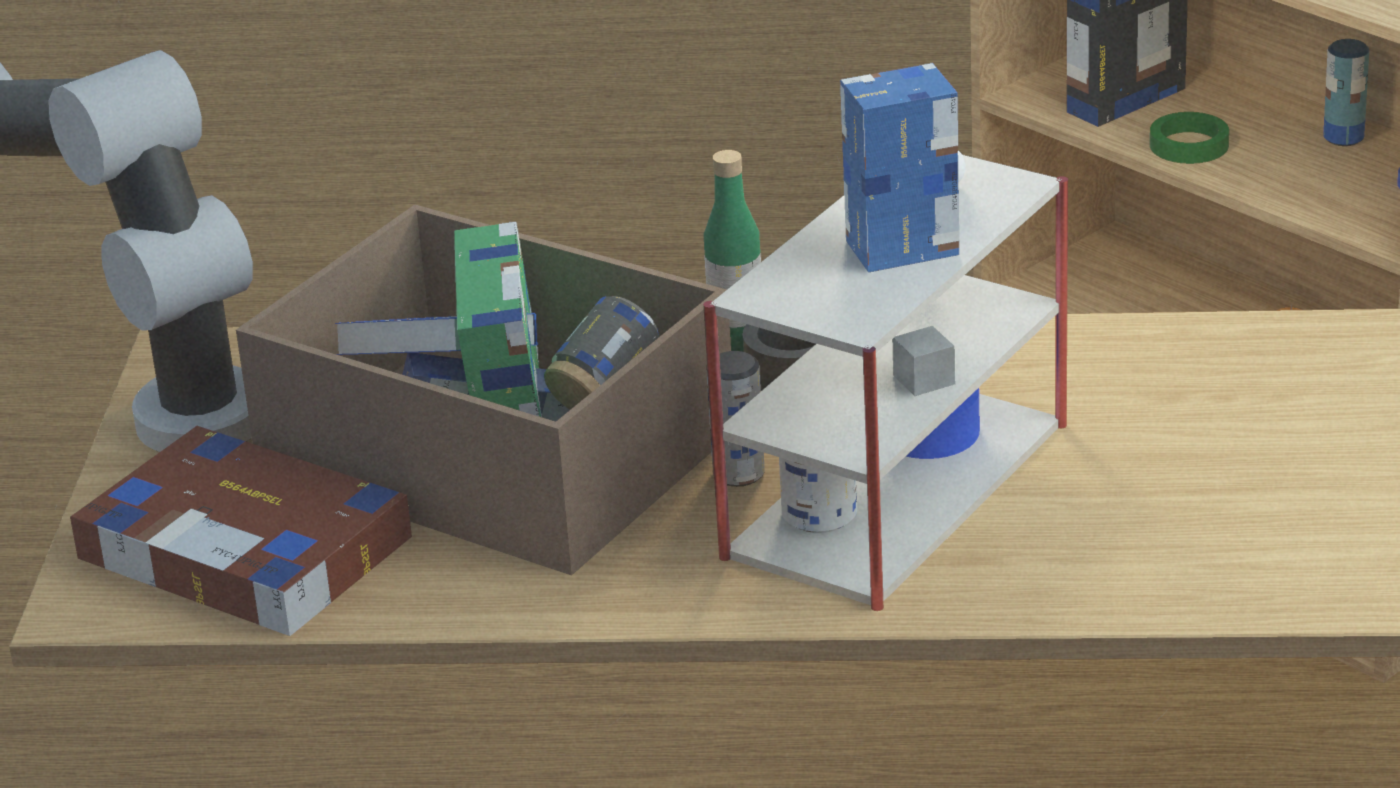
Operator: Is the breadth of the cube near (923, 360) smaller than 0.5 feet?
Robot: yes
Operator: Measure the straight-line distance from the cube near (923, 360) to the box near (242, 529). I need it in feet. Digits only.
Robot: 2.3
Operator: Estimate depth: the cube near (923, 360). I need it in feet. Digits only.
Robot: 10.2
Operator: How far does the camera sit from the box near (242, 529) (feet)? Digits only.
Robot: 10.4
